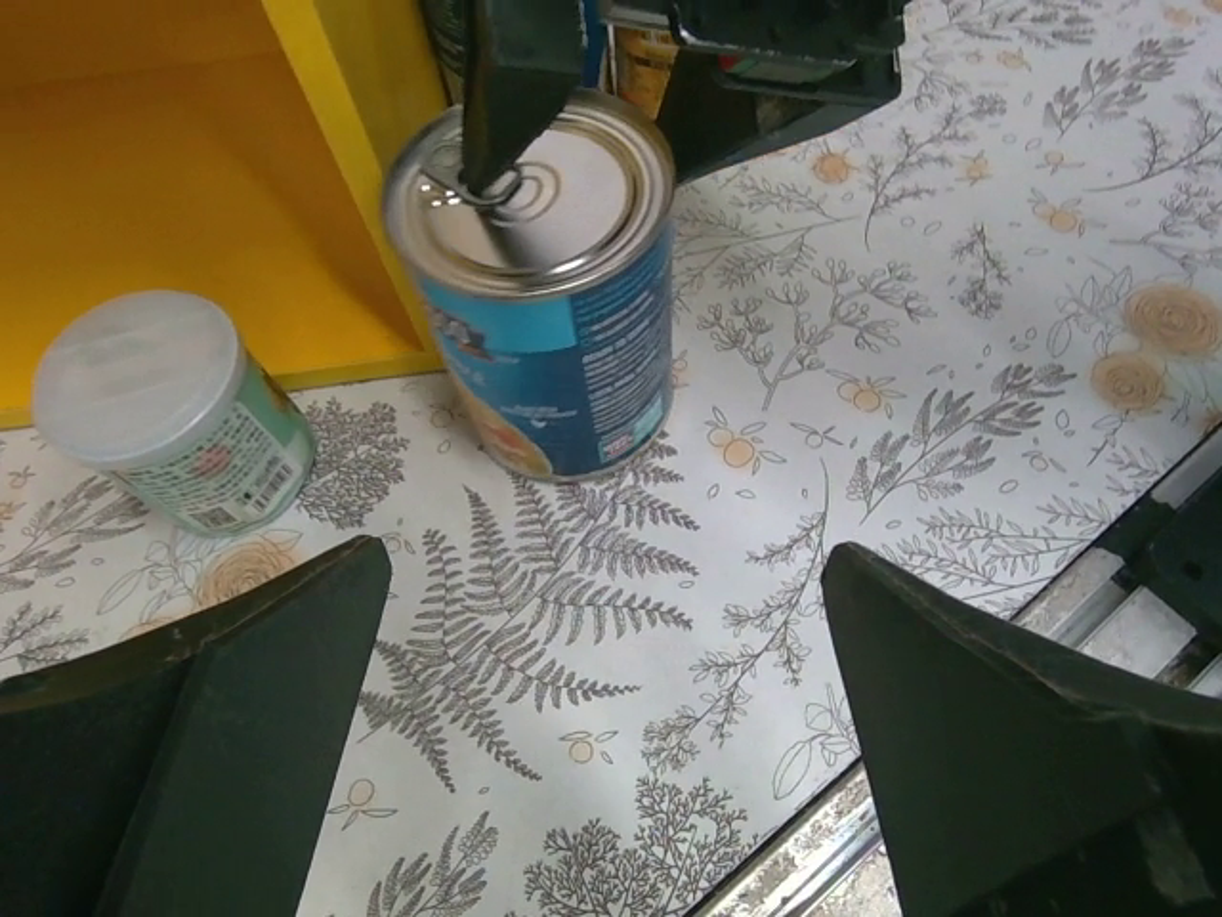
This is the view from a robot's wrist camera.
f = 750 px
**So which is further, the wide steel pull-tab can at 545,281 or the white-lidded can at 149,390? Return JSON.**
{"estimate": "white-lidded can"}

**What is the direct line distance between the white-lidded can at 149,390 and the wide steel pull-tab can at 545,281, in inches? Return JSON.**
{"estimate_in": 5.6}

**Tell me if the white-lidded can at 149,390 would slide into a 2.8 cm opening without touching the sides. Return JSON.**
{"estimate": false}

